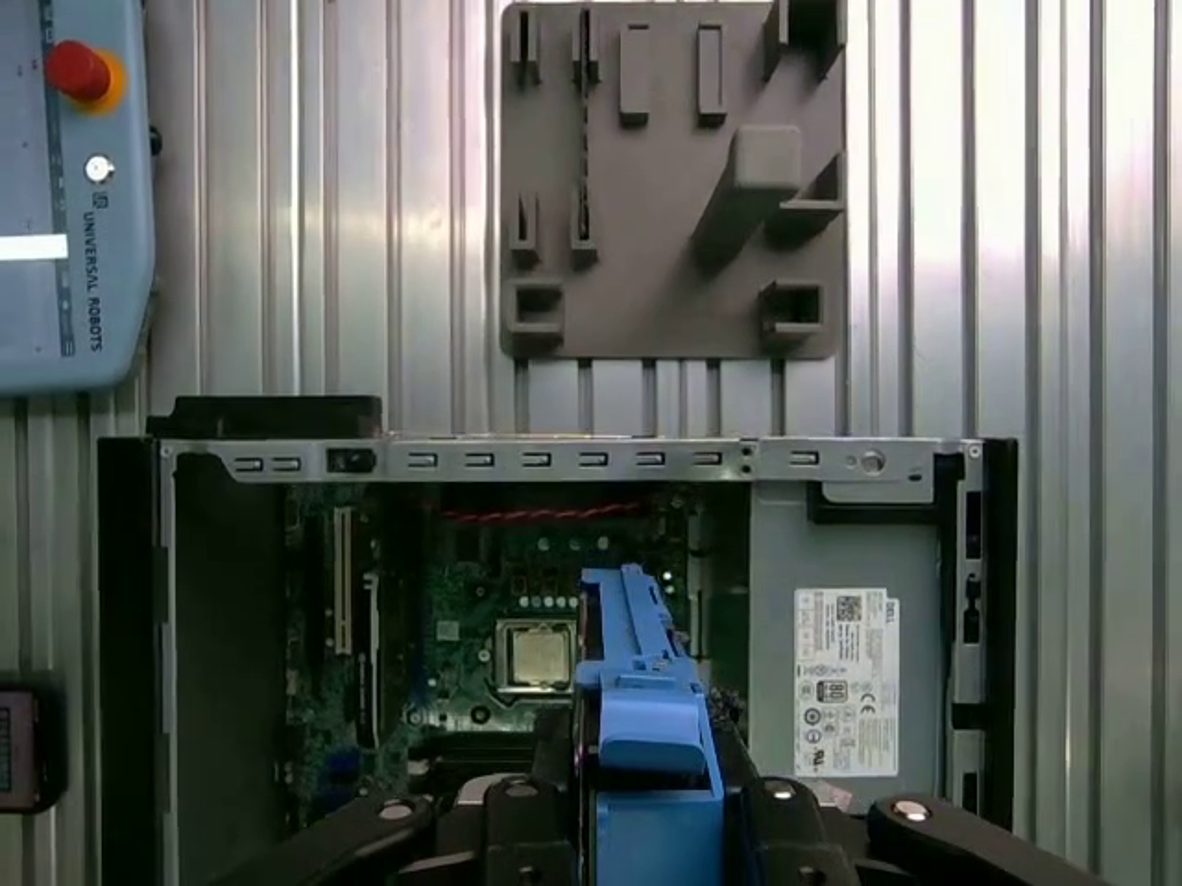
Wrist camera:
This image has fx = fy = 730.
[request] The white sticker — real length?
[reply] 7.7 cm
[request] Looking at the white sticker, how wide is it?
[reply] 4.2 cm
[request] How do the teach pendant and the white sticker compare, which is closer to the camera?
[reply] the white sticker
